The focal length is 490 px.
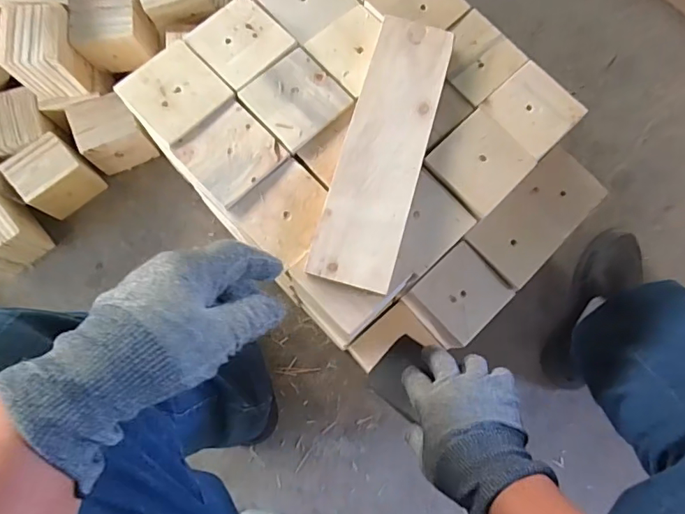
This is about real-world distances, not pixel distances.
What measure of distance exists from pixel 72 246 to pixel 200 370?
0.633m

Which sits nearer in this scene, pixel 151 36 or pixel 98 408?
pixel 98 408

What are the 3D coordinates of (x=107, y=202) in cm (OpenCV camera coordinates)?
(-38.1, -8.9, 82.7)

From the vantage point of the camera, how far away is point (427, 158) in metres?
0.517

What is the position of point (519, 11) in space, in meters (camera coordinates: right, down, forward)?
(0.347, -0.479, 0.926)

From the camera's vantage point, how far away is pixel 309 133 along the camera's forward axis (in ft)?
1.732

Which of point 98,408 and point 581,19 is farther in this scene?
point 581,19

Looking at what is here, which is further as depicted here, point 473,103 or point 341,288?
point 473,103

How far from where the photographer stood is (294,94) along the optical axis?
0.537 metres

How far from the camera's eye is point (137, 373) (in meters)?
0.267

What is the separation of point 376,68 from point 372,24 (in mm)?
72

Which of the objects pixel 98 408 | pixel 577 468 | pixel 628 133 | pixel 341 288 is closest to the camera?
pixel 98 408

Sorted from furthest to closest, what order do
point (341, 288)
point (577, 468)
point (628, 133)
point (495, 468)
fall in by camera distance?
point (628, 133) > point (577, 468) > point (341, 288) > point (495, 468)

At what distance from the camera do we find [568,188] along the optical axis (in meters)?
0.595

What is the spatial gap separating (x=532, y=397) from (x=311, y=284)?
46.4 centimetres

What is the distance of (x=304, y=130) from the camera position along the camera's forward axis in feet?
1.732

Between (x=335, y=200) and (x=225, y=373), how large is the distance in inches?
9.27

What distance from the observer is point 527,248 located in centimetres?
57.5

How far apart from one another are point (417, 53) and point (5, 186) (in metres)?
0.633

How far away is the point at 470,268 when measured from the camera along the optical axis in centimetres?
57.5

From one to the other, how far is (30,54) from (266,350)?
1.729 ft

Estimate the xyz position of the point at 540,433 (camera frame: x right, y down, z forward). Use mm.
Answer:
(308, 272, 745)

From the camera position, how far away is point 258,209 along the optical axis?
515 millimetres
